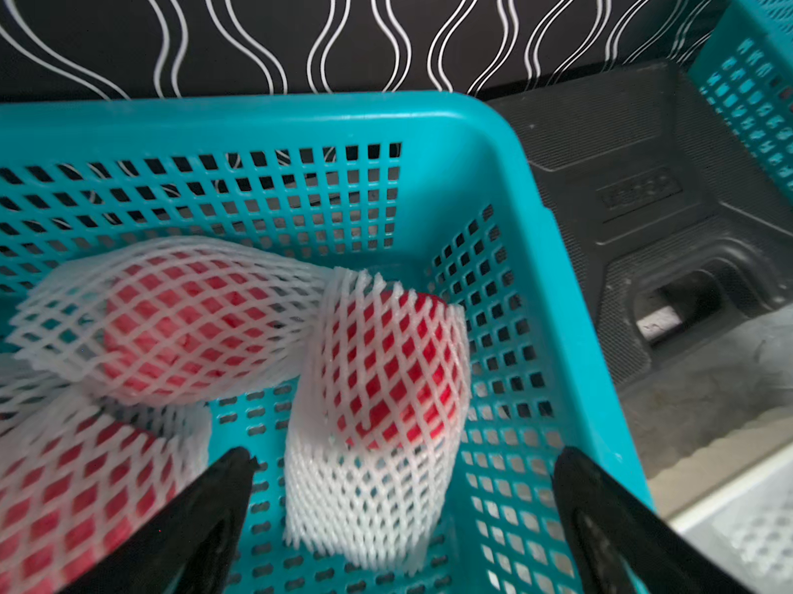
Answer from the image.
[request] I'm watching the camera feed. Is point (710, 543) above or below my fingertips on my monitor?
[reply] below
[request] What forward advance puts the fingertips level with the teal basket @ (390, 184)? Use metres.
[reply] about 0.123 metres
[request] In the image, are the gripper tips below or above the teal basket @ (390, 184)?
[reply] below
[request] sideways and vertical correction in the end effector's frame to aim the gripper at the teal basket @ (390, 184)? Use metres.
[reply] left: 0.010 metres; up: 0.050 metres
